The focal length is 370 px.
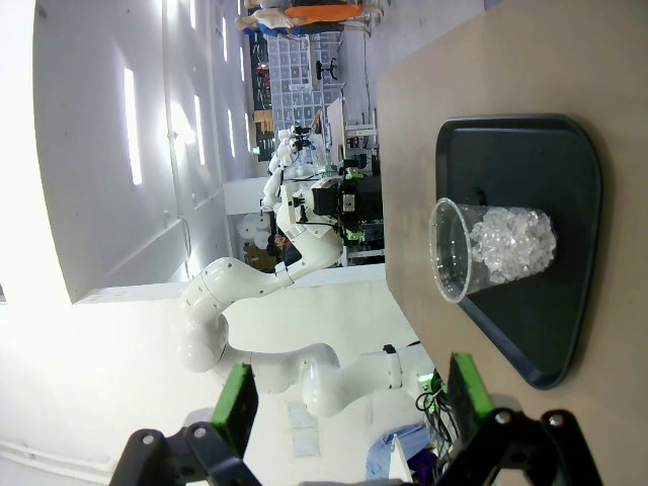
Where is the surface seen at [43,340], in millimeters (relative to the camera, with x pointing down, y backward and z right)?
(543, -1763, -1784)

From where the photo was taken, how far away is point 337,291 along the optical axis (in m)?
1.907

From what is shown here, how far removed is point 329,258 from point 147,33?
342.0 centimetres

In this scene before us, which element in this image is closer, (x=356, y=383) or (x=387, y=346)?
(x=356, y=383)

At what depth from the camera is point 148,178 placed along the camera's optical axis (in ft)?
9.869

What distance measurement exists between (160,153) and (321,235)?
125.08 inches

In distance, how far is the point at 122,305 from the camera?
1.785m

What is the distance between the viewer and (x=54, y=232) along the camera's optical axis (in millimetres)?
1683

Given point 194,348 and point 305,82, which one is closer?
point 194,348

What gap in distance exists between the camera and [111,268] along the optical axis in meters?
2.317

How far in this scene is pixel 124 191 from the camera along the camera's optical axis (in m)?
2.570

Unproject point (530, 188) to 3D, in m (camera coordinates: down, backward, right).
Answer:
(-0.068, -0.325, 0.210)

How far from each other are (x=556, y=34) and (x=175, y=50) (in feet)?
14.664

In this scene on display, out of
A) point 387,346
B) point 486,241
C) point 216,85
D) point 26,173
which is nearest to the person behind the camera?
point 486,241

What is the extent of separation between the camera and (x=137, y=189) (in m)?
2.788

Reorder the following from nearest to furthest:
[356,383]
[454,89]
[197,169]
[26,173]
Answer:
[454,89]
[356,383]
[26,173]
[197,169]

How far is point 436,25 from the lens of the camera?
1961 mm

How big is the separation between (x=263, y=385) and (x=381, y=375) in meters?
0.298

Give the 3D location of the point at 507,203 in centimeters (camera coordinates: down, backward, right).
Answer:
(-5.9, -37.1, 20.7)

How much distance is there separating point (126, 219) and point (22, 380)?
150.8cm

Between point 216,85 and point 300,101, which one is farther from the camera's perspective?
point 300,101

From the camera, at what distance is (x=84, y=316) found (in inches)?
69.65

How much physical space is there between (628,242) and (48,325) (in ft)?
8.242
